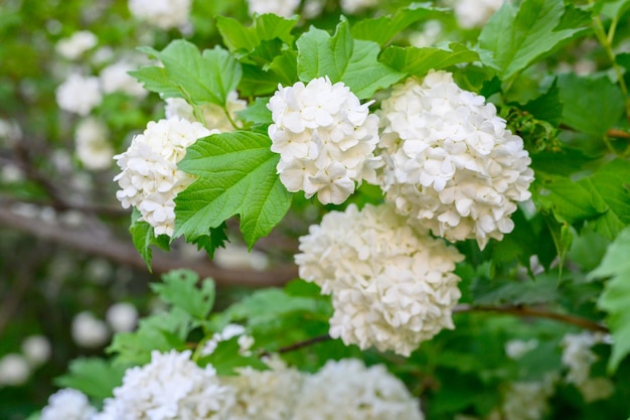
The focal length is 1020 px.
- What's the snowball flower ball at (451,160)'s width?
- 7.6 cm
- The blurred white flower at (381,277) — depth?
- 46.3 cm
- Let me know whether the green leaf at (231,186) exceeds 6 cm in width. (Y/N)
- N
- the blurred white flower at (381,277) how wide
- 6.2 cm
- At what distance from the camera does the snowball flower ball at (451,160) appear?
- 42.1 cm
